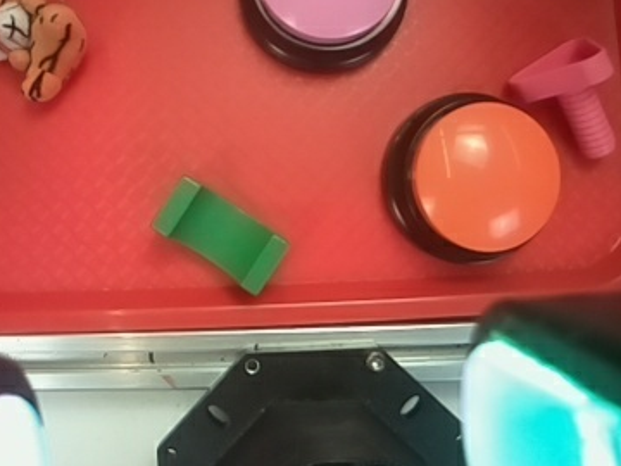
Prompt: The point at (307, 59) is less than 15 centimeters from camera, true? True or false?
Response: false

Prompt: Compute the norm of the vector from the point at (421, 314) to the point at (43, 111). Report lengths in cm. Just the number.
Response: 23

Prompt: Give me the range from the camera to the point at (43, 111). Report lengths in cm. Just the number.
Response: 30

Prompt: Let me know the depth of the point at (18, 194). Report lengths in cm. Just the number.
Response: 29

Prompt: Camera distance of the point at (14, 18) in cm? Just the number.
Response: 27

